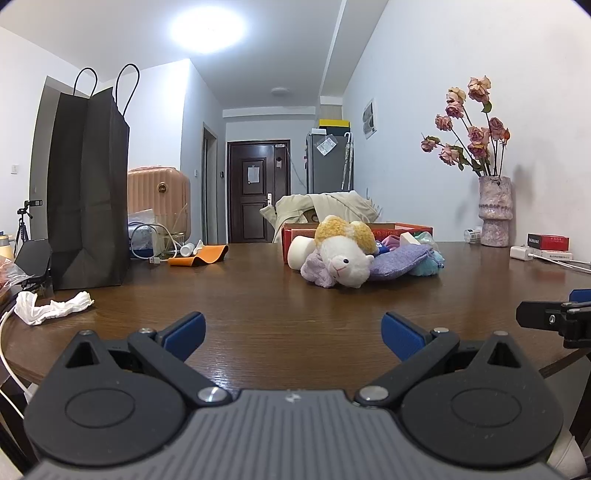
Prompt: With the point at column 185, row 282 as zero, what's the depth of the point at column 424, row 160?
a. 3.4 ft b. 12.6 ft c. 1.8 ft d. 6.6 ft
Response: a. 3.4 ft

Prompt: does the camera sit more than 29 ft from the point at column 289, row 129
a. Yes b. No
Response: b. No

Prompt: Which is closer: the point at column 69, row 137, the point at column 120, row 83?
a. the point at column 69, row 137 b. the point at column 120, row 83
Response: a. the point at column 69, row 137

Prompt: Estimate the true distance between the point at column 120, row 83 and the point at column 220, row 157.
a. 3.4 ft b. 35.7 ft c. 7.4 ft d. 16.3 ft
Response: c. 7.4 ft

